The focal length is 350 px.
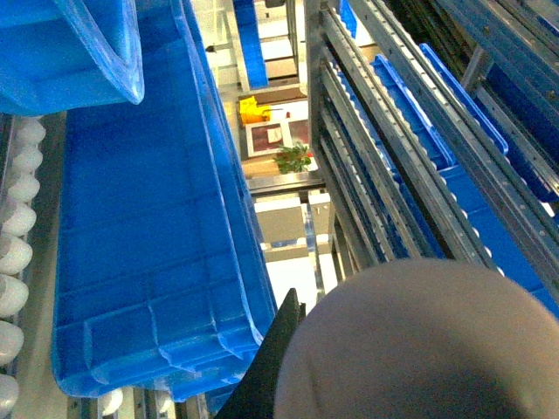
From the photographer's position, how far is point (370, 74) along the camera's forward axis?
79.6 centimetres

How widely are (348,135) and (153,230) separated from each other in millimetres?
873

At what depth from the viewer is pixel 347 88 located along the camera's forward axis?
102.4cm

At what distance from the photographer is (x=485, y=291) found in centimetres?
6.9

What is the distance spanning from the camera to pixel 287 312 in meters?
0.099

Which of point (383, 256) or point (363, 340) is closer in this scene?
point (363, 340)

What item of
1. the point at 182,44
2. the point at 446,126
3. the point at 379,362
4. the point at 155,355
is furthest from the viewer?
the point at 446,126

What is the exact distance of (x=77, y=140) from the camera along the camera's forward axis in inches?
14.80

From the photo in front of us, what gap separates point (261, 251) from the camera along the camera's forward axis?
0.646 meters

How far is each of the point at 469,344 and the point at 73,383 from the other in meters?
0.303

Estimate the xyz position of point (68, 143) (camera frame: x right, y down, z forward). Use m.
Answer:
(-0.237, -0.082, 0.375)

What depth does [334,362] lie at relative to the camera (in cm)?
6.8

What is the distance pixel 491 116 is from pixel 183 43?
1.139 meters

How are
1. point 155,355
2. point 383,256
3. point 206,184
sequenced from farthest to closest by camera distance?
point 383,256, point 206,184, point 155,355

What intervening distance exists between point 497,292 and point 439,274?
0.011 metres

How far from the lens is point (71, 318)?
0.918 feet

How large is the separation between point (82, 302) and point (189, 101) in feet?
0.780

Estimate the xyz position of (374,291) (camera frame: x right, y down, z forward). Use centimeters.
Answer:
(1.8, 1.5, 7.5)

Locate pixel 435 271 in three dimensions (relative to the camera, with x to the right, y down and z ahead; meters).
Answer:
(0.031, 0.011, 0.074)

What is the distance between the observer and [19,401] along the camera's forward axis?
0.276 metres

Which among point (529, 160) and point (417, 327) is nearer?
point (417, 327)

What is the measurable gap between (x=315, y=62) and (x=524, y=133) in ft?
2.289
